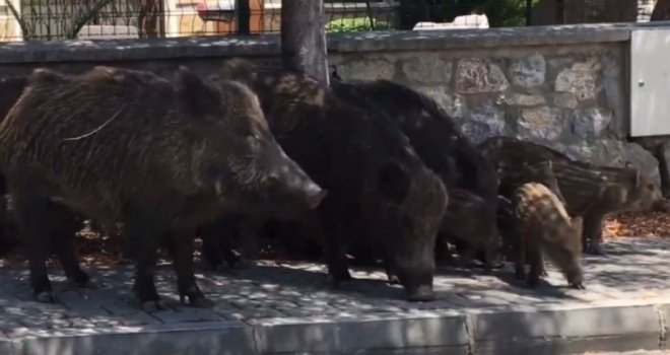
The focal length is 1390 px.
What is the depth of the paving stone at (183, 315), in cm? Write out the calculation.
Edge pixels: (151, 315), (217, 313)
Real span ~ 35.1 cm
Apparent span = sqrt((217 - 151)**2 + (315 - 313)**2) = 66 px
Distance from the camera = focal length * real span / apparent span = 1390 * 35.1 / 66 = 739.2 cm
